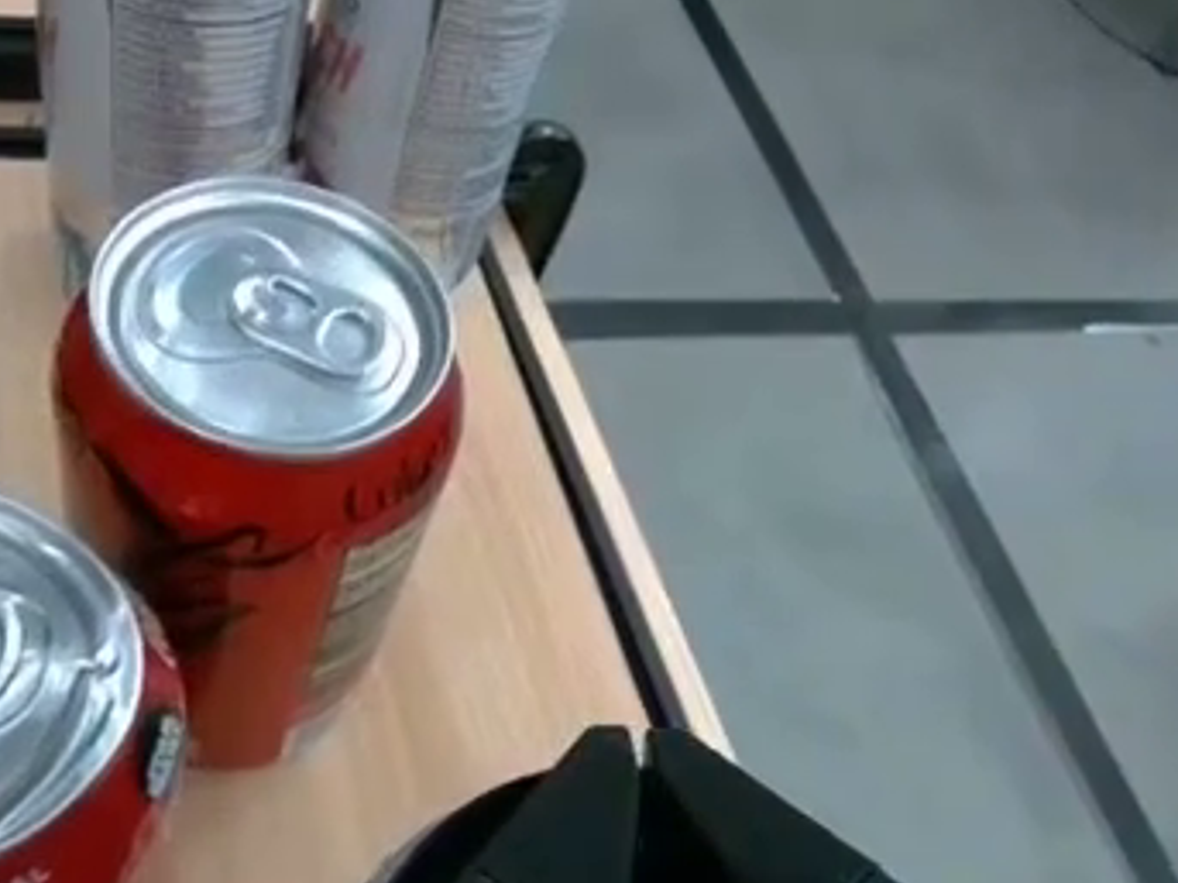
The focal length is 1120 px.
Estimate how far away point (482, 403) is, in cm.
32.7
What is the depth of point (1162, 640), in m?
1.649
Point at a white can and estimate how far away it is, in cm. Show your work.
Position in the image: (431, 53)
Edges: (314, 70), (516, 137)
Span in pixels = sqrt((516 - 314)^2 + (137 - 70)^2) = 213 px
Real span ≈ 5.0 cm
Depth = focal length * real span / span in pixels = 1120 * 5.0 / 213 = 26.3 cm
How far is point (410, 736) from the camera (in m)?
0.273
